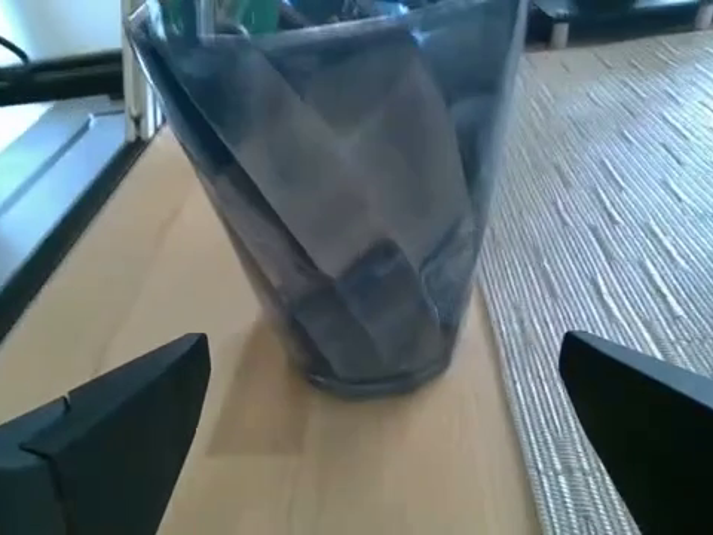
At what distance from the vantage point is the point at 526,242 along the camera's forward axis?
0.675 feet

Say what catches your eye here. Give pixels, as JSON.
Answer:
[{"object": "glass", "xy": [339, 193]}]

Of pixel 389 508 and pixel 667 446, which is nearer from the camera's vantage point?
pixel 667 446

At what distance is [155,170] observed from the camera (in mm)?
302

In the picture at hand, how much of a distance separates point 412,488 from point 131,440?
83mm

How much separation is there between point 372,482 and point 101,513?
0.268 feet

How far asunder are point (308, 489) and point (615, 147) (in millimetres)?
233

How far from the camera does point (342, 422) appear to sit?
0.148m

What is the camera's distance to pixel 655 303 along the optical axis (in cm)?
17.2

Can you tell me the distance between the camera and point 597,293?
17.9 centimetres

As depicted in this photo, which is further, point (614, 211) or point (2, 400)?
point (614, 211)

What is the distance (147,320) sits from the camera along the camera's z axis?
0.194 metres

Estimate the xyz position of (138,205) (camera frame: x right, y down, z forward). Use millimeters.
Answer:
(-123, -35, 268)

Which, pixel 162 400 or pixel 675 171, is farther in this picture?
pixel 675 171

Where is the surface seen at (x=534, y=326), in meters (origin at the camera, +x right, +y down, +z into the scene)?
(0.062, 0.021, 0.170)

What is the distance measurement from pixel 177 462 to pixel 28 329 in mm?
150

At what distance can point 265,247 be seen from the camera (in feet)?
0.397

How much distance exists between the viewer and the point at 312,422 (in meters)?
0.149
